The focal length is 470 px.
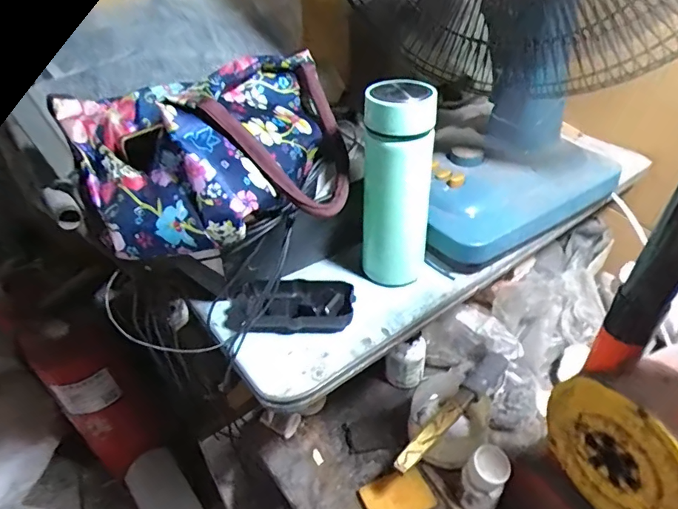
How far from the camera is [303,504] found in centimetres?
51.5

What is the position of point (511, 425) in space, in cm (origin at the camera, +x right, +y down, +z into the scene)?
(20.6, 20.5, 56.1)

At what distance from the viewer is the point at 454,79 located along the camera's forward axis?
773 mm

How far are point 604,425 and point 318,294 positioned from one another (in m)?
0.266

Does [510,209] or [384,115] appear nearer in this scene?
[384,115]

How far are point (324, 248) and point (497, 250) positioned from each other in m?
0.188

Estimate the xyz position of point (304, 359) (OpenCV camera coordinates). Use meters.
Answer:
(-0.032, 0.096, 0.429)

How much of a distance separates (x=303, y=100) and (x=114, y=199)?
20.2 centimetres

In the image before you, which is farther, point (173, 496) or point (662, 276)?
point (173, 496)

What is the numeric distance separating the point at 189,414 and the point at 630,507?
2.295ft

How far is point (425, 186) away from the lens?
45.2 cm

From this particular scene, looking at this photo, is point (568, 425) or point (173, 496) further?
point (173, 496)

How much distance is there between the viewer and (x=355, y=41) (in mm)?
773

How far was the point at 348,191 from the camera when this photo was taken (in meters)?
0.446

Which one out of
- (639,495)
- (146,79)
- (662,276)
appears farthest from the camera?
(146,79)

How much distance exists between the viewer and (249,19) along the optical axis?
586mm

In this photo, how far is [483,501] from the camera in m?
0.465

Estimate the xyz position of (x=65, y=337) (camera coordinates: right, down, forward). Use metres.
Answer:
(-0.405, 0.123, 0.692)

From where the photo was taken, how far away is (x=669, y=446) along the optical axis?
1.056ft

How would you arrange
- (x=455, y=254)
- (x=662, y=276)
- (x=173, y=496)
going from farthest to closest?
(x=173, y=496) > (x=455, y=254) > (x=662, y=276)

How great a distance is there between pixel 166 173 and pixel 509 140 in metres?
0.430

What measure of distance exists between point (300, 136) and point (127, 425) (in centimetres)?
66.4

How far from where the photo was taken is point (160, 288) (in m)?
0.480
